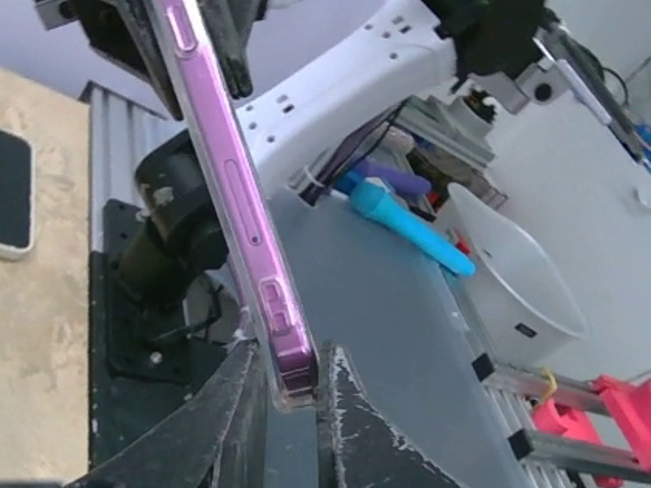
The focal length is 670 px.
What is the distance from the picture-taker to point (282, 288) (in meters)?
0.140

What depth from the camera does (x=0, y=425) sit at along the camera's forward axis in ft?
1.380

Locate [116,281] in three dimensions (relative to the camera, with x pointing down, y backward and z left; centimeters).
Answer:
(3.2, -55.9, 17.6)

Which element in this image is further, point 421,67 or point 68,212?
point 68,212

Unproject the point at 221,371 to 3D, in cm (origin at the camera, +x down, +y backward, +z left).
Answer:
(2.4, -12.4, 1.9)

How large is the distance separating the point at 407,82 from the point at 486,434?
1.487 feet

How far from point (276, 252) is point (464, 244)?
1003 mm

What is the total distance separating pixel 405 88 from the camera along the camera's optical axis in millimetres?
510

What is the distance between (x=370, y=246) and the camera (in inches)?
36.19

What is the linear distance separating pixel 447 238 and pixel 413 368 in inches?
13.53

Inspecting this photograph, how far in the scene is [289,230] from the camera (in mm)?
815

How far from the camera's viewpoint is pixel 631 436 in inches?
37.06

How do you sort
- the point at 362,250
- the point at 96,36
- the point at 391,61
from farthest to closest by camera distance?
the point at 362,250
the point at 391,61
the point at 96,36

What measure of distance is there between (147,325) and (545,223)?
2632 mm

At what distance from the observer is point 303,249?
804 mm

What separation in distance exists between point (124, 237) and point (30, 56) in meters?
0.259

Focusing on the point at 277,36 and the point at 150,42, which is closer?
the point at 150,42

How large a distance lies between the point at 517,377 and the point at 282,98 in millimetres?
549

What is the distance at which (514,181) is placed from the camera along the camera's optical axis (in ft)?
10.257

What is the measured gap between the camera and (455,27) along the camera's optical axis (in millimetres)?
481

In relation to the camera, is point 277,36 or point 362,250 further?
point 362,250

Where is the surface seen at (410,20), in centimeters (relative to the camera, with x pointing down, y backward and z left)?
(-16.7, -49.7, -6.4)

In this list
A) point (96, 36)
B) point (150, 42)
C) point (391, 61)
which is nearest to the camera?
point (150, 42)
